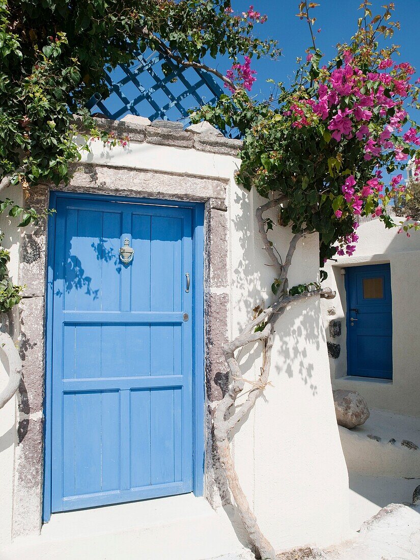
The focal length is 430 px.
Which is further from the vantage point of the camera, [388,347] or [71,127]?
[388,347]

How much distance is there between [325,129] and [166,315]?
1.47 m

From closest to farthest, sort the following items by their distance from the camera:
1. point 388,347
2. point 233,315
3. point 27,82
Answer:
point 27,82, point 233,315, point 388,347

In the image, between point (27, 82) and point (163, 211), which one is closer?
point (27, 82)

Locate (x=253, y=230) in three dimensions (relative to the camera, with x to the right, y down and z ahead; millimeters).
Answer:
(293, -332, 2879)

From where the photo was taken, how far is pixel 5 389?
218 centimetres

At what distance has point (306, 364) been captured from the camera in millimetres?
2924

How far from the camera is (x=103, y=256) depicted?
2.67 meters

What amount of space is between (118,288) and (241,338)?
82 centimetres

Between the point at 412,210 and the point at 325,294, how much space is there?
620 cm

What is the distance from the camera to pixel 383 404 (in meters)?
5.66

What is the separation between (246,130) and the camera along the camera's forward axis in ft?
9.26

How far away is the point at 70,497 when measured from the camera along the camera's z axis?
2521 millimetres

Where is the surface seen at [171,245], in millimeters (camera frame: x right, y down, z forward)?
(-254, -226, 2828)

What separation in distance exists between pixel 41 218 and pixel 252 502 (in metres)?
2.12

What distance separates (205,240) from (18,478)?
5.70ft

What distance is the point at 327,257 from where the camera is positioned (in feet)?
10.8

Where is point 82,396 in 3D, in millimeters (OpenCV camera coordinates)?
(-763, 700, 2580)

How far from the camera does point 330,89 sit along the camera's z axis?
238cm

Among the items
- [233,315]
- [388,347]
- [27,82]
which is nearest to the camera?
[27,82]

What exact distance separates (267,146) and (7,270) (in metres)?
1.70

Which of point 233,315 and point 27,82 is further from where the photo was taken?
point 233,315

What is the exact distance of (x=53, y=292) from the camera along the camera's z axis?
8.34 ft
